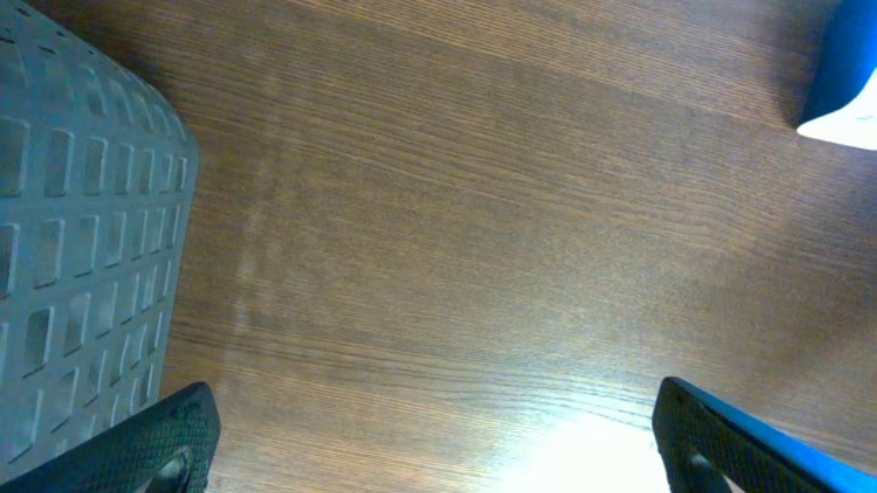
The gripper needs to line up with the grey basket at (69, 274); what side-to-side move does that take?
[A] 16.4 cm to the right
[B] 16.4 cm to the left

B

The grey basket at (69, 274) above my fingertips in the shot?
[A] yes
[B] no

A

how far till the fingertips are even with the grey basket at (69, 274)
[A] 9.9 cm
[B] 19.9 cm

A

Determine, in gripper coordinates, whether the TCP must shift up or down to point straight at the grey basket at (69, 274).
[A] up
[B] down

B

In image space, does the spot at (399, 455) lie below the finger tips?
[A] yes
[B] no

A

